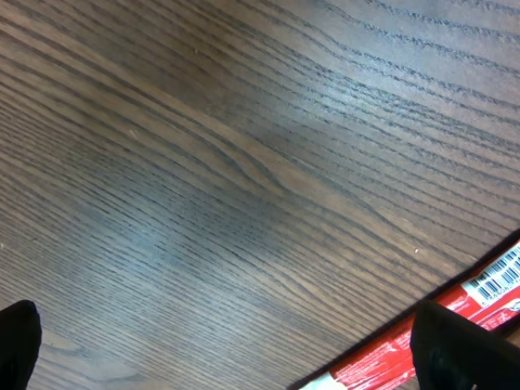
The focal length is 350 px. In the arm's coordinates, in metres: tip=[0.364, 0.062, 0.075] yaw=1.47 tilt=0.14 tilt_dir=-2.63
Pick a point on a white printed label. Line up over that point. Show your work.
White printed label: pixel (514, 267)
Where the gripper would land: (232, 208)
Gap right in the picture ≈ 0.134 m
Gap up in the picture ≈ -0.022 m
Picture right, in the arm's axes = (cos(yaw), sin(yaw)) = (cos(1.47), sin(1.47)) = (0.101, 0.995)
Picture up, in the arm's axes = (-sin(yaw), cos(yaw)) = (-0.995, 0.101)
Move = gap right × picture right + gap up × picture up = 0.134 × (0.101, 0.995) + (-0.022) × (-0.995, 0.101) = (0.035, 0.131) m
Target = tip + move = (0.364, 0.062) + (0.035, 0.131) = (0.399, 0.193) m
Distance to move = √(0.035² + 0.131²) = 0.136 m
Lined up to begin with (within 0.02 m)? 0.136 ≥ 0.02, so no
